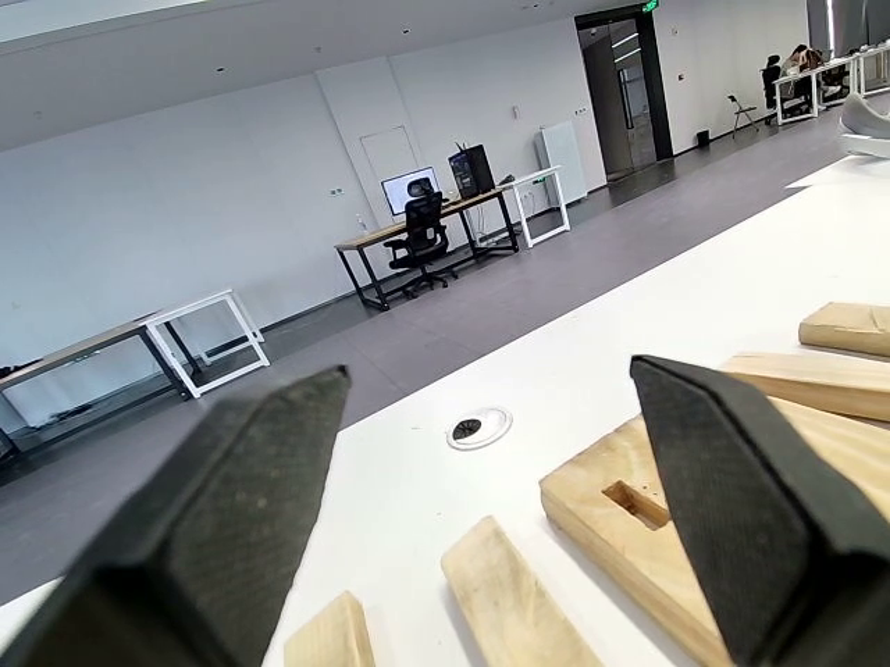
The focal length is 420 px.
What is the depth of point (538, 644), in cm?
18.4
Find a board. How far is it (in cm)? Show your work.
Location: (526, 631)
Endpoints: (475, 640), (545, 589)
Apparent size = √((545 − 475)² + (640 − 589)²) = 87 px
Real size ≈ 4.0 cm
Depth = focal length × real size / apparent size = 420 × 4.0 / 87 = 19.3 cm
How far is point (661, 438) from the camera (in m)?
0.09
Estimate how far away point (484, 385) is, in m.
0.47
